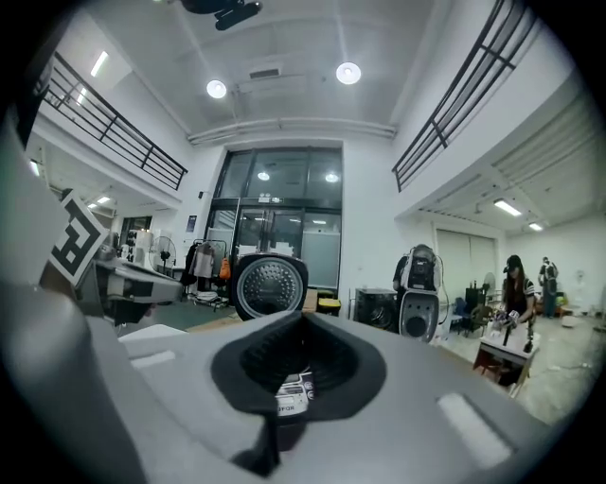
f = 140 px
Q1. Estimate depth: the spot at pixel x=222, y=134. Measure in centimetres.
A1. Approx. 323 cm.

Q2. Estimate depth: the lid seen at x=270, y=286. Measure in centimetres.
A2. Approx. 48 cm.

Q3. Estimate depth: the spot at pixel x=183, y=192. Measure in centimetres.
A3. Approx. 329 cm.

